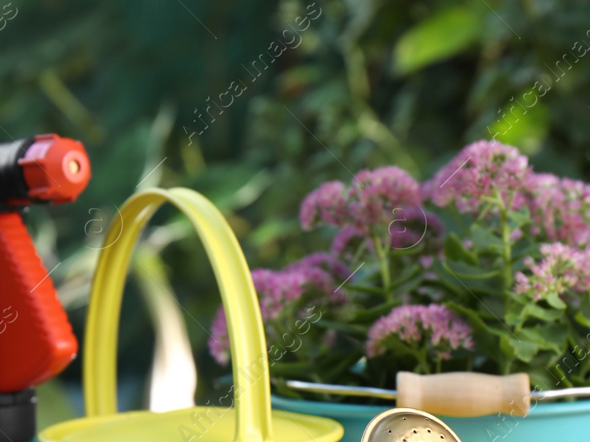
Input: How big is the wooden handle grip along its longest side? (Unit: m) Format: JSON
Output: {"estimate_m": 0.058}
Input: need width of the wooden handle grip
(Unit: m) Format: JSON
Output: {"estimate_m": 0.020}
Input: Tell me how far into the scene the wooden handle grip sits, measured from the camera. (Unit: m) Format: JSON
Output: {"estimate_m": 0.826}
